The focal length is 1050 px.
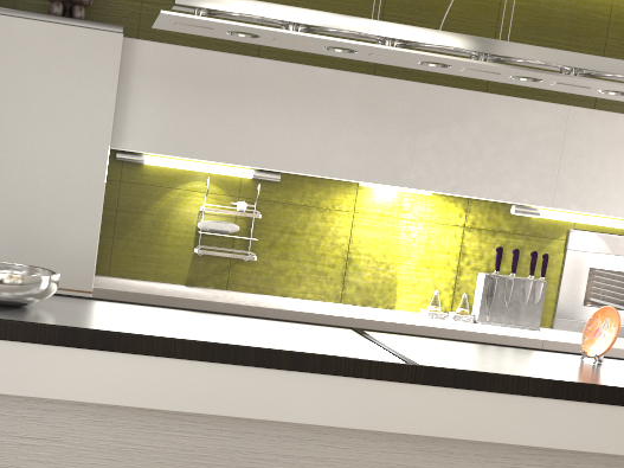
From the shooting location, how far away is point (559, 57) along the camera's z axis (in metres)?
3.23

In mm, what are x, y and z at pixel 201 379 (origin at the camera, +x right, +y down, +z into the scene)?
(-294, 389, 2776)

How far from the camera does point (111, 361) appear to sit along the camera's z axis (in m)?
2.72

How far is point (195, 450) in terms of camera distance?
118 inches

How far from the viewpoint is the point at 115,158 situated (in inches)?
176

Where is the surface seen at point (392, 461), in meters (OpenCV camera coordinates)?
(0.24, 0.68, 3.13)

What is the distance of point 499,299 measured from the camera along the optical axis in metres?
4.74

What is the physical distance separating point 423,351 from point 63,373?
3.70ft

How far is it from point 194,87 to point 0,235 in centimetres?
96

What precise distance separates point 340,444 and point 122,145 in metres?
1.66

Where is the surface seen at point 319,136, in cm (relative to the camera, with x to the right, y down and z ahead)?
(3, -39, 431)

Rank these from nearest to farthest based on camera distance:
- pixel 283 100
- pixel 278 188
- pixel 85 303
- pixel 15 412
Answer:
pixel 15 412 → pixel 85 303 → pixel 283 100 → pixel 278 188

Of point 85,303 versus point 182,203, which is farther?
point 182,203

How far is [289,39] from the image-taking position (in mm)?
3060

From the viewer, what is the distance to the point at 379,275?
4.76 meters

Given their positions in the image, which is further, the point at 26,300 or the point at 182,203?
the point at 182,203

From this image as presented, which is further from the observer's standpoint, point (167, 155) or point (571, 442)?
point (167, 155)

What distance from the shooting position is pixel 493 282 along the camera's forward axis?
4.72m

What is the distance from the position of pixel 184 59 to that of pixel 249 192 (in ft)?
2.31

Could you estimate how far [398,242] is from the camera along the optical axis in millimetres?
4769

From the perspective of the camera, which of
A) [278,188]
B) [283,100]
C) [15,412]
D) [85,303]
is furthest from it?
[278,188]

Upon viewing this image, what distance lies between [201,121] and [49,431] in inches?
66.0

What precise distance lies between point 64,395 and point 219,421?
1.65ft
